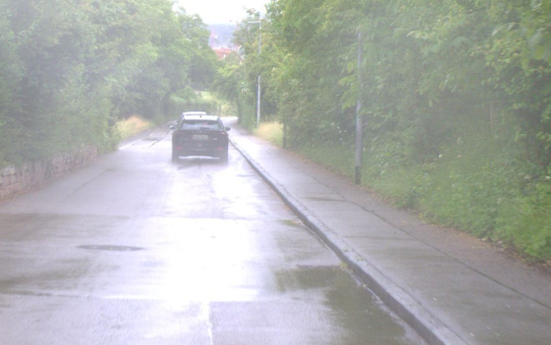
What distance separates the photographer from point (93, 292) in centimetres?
1471

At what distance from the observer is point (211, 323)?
1295 cm

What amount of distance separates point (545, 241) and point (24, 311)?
6103 millimetres

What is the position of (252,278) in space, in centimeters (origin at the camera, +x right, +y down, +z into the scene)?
(-21, 100, 1637)

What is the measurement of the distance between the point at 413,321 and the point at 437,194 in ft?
39.8

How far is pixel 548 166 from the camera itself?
63.4 ft

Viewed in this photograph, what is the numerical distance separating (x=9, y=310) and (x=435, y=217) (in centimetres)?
1061

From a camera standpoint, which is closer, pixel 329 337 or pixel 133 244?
pixel 329 337

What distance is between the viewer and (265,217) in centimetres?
2603

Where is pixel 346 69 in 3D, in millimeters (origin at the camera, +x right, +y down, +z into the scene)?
(1652, -2369, 39807)

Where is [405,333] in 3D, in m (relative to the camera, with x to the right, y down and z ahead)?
(0.93, 1.15, 12.44)

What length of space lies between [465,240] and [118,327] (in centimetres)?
782

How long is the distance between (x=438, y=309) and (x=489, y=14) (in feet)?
22.1

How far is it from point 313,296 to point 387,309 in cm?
97

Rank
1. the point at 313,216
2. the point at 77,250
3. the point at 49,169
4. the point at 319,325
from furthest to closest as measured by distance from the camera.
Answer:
1. the point at 49,169
2. the point at 313,216
3. the point at 77,250
4. the point at 319,325

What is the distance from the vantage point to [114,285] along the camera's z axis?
1515 centimetres

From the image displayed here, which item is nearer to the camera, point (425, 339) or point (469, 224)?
point (425, 339)

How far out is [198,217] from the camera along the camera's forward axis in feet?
83.2

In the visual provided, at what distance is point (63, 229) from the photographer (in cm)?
2157

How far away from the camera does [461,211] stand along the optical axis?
869 inches

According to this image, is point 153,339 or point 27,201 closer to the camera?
point 153,339

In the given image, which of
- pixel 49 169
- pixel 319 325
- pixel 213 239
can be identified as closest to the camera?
pixel 319 325

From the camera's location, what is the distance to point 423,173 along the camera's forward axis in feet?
85.3
